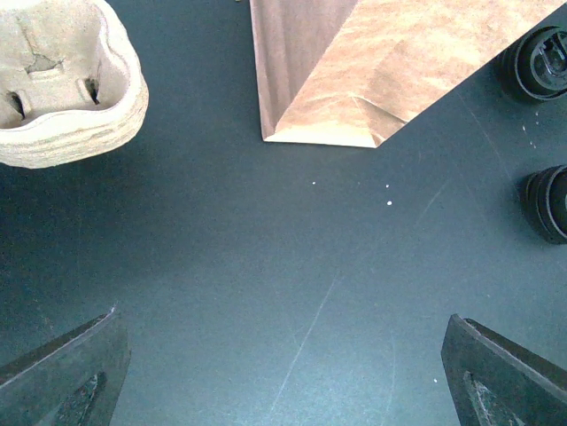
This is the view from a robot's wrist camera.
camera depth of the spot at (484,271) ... 35.1cm.
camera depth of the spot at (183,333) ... 24.6cm.
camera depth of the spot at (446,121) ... 39.3cm.
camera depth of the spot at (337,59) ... 21.8cm.
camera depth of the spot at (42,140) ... 18.6cm.
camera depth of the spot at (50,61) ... 23.3cm.
